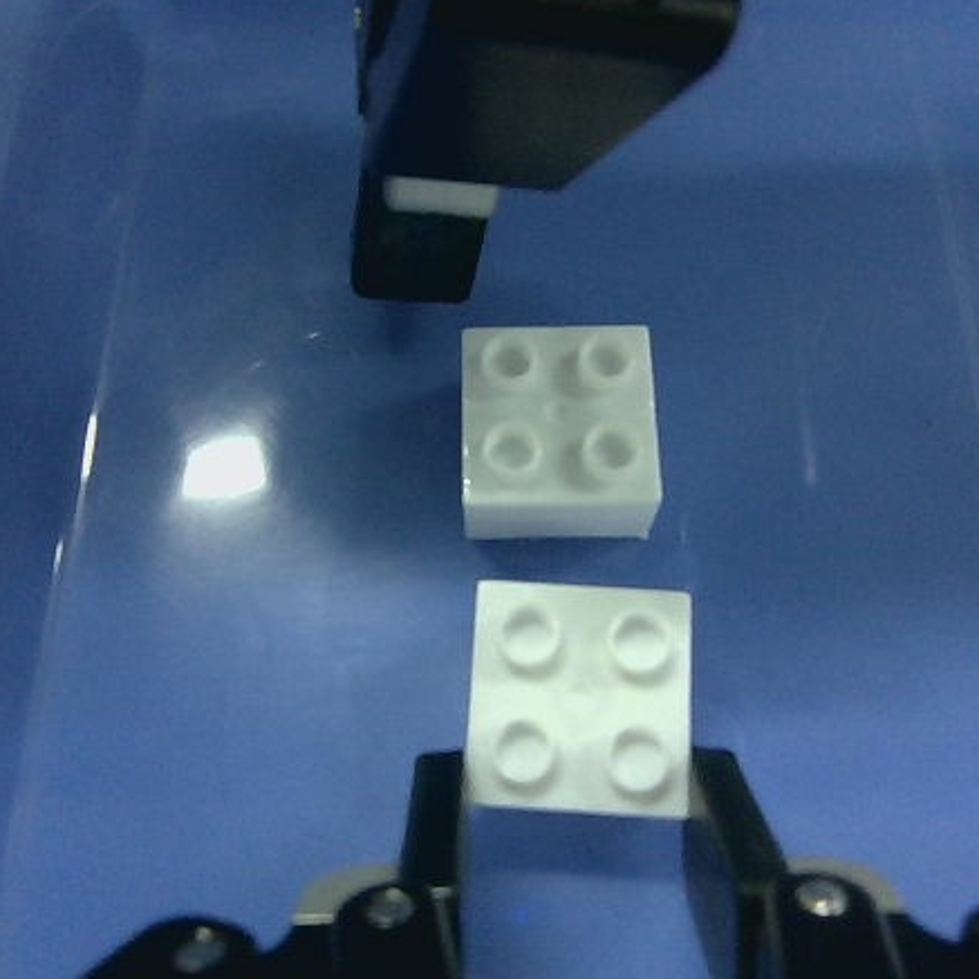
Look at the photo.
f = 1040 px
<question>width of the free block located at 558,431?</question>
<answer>The real width of the free block located at 558,431 is roughly 3.2 cm.</answer>
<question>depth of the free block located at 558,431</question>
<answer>Looking through the camera, the free block located at 558,431 is about 16.8 cm away.</answer>
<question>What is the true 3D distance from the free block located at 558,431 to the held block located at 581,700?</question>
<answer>distance from the free block located at 558,431 to the held block located at 581,700 is roughly 4.3 cm</answer>
